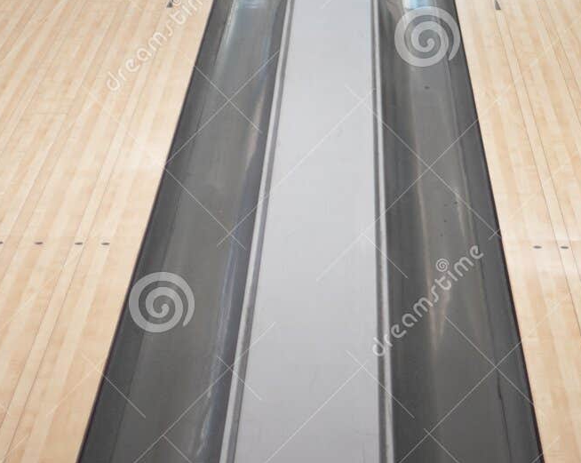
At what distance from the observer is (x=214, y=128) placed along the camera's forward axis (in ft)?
8.05

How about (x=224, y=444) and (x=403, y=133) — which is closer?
(x=224, y=444)

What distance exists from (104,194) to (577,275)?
744 millimetres

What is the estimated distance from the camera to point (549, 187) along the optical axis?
7.31 ft

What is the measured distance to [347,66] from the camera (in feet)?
8.59

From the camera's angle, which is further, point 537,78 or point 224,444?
point 537,78

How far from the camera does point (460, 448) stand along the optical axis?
1691 millimetres

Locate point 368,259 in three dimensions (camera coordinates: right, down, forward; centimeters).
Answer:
(11, 4, 201)

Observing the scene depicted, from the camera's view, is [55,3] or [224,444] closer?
[224,444]

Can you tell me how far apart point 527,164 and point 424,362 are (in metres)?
0.57

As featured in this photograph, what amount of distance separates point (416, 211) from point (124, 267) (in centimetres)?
50

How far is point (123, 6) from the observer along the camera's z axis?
9.82ft

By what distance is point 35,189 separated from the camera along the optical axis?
222 centimetres

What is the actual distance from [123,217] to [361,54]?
0.74m

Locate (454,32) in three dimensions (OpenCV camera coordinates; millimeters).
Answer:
(339, -411, 2871)

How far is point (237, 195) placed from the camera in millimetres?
2238

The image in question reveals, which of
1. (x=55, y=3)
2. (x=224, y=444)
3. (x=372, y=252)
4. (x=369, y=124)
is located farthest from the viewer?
(x=55, y=3)

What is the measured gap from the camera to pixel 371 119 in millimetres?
2423

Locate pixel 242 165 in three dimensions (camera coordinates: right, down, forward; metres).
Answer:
(-0.08, -0.11, 2.32)

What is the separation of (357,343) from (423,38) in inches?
47.0

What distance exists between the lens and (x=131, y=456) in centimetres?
167

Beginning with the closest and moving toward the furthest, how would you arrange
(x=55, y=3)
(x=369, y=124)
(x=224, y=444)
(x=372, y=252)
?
(x=224, y=444)
(x=372, y=252)
(x=369, y=124)
(x=55, y=3)

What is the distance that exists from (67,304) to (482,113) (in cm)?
93
